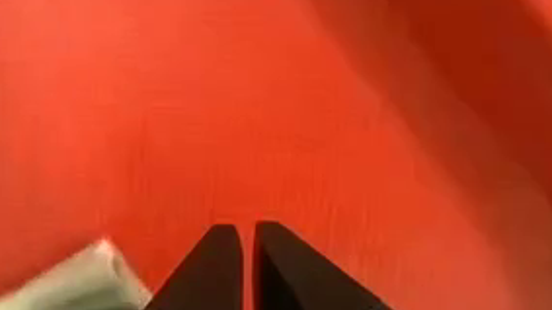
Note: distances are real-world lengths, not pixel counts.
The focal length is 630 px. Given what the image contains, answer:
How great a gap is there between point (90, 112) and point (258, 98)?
0.036 m

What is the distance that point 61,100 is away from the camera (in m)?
0.131

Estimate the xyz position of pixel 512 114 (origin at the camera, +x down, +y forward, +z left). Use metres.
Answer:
(-0.008, 0.128, -0.044)

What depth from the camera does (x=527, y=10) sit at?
0.113 metres

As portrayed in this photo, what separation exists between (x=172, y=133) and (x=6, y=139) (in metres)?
0.037

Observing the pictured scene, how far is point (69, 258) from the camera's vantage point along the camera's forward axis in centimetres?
13.4

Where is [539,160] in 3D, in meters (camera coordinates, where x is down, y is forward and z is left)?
(0.001, 0.131, -0.050)

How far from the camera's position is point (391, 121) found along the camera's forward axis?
134mm

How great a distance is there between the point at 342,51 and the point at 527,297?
64 mm

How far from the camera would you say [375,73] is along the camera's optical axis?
0.132 meters

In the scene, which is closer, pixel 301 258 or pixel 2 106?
pixel 301 258

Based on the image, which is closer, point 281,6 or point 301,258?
point 301,258

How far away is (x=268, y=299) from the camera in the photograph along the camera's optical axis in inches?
3.41

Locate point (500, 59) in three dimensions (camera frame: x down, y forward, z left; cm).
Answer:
(-1.8, 12.3, -4.0)

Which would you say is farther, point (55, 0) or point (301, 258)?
point (55, 0)

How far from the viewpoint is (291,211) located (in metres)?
0.136

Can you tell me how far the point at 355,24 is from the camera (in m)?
0.131

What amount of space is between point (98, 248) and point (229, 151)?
3.5 cm

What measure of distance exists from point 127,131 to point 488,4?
0.074 metres

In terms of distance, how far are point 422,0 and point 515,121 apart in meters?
0.030

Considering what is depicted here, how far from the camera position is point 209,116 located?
13.2 cm
